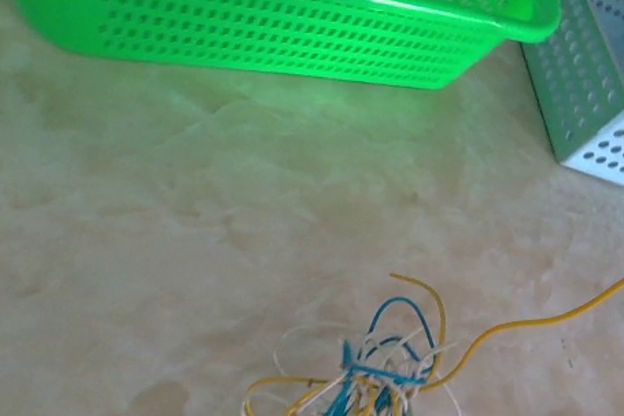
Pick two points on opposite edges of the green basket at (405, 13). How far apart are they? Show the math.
Real size ≈ 33.3 cm
Edge pixels: (24, 13), (558, 13)
Apparent size = 558 − 24 = 534 px
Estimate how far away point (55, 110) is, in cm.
27.8
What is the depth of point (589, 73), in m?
0.442
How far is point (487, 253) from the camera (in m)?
0.376
